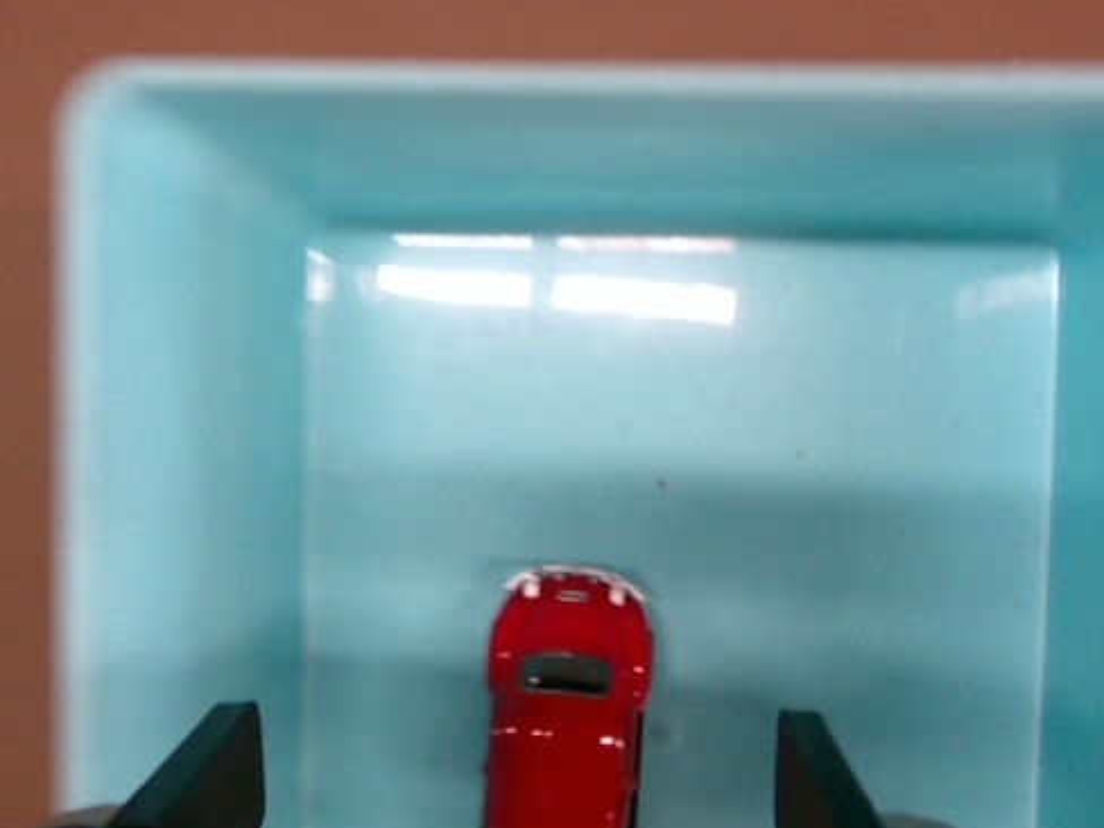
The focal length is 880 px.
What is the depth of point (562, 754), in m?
0.23
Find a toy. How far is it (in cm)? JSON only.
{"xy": [571, 645], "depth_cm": 23.4}
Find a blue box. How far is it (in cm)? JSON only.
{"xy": [903, 365], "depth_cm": 25.5}
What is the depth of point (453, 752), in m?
0.27
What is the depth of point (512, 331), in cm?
25.9
